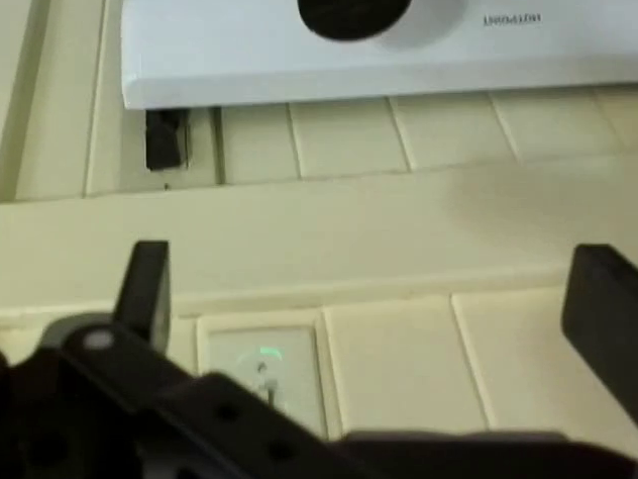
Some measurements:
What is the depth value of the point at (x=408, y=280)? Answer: Approximately 50.0 centimeters
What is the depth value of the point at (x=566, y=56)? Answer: Approximately 59.7 centimeters
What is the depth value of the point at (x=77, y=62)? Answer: Approximately 66.0 centimeters
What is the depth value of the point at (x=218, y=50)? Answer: Approximately 56.2 centimeters
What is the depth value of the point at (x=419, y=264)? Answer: Approximately 50.7 centimeters
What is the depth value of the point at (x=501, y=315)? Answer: Approximately 50.7 centimeters
